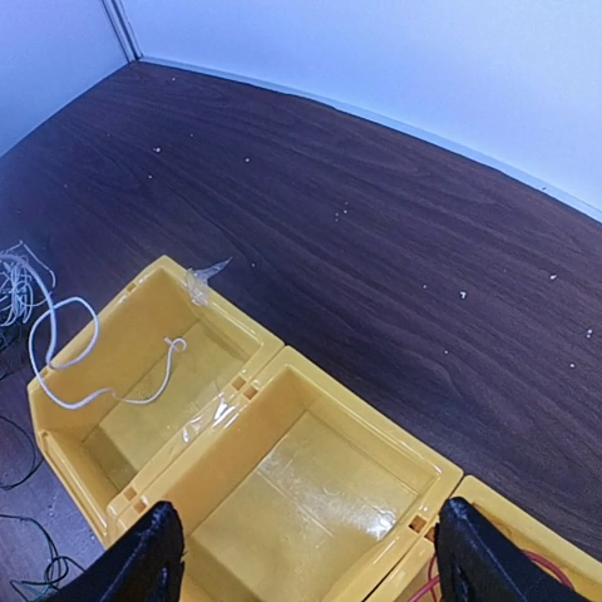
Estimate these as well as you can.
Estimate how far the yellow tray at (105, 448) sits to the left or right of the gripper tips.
I'd say 0.157 meters to the left.

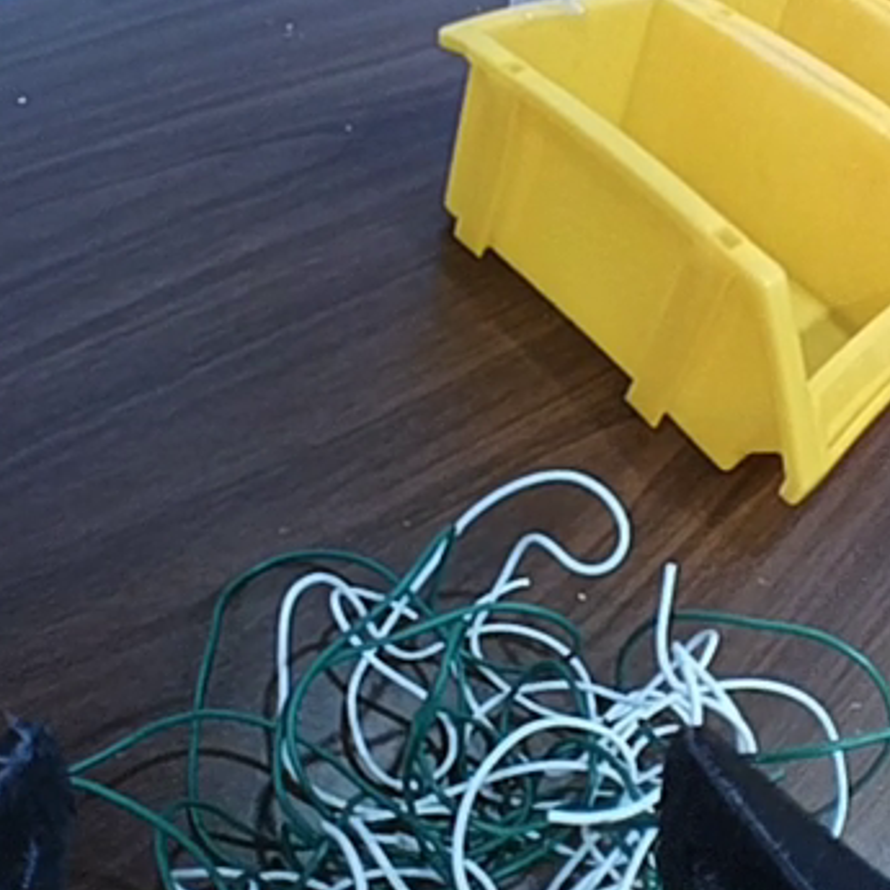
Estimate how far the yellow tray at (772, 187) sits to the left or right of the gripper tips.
I'd say 0.158 meters to the right.

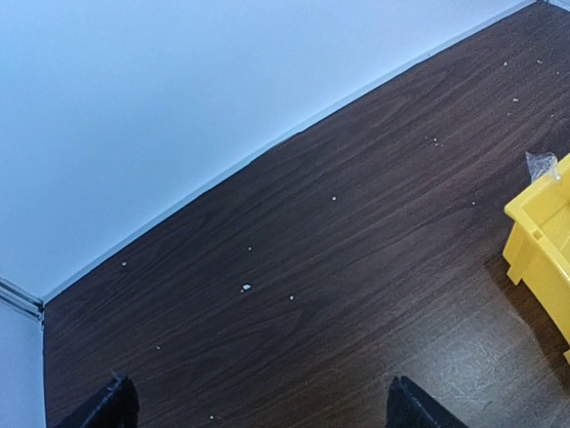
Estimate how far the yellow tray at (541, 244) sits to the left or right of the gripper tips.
I'd say 0.192 meters to the right.

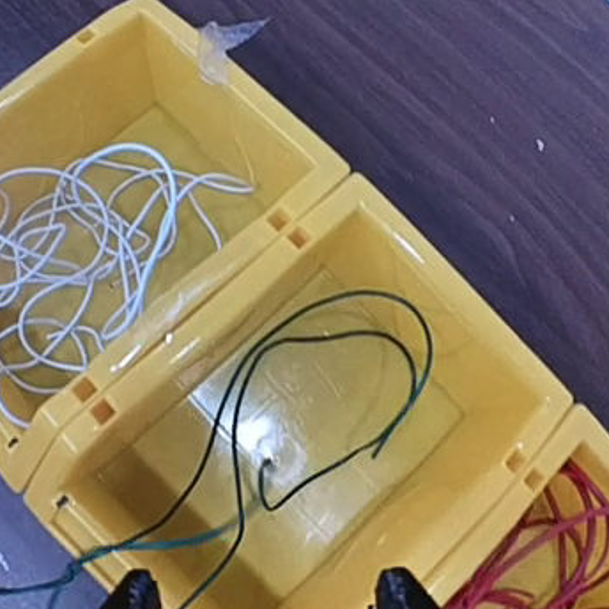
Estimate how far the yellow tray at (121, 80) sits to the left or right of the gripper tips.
I'd say 0.065 meters to the left.

